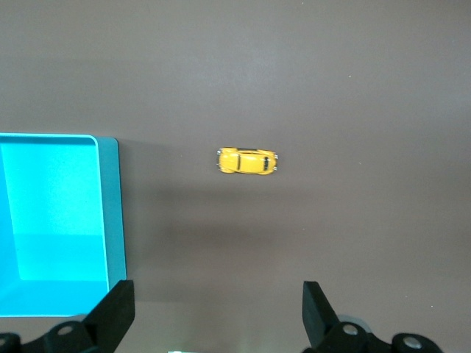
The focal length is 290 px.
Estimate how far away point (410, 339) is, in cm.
9.6
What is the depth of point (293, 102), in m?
0.530
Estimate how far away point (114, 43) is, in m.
0.503
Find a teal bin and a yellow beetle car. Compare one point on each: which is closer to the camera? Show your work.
Teal bin: at (62, 260), depth ≈ 58.1 cm
Yellow beetle car: at (247, 161), depth ≈ 52.1 cm
Compare the depths: 52.1 < 58.1
Closer to the camera: yellow beetle car
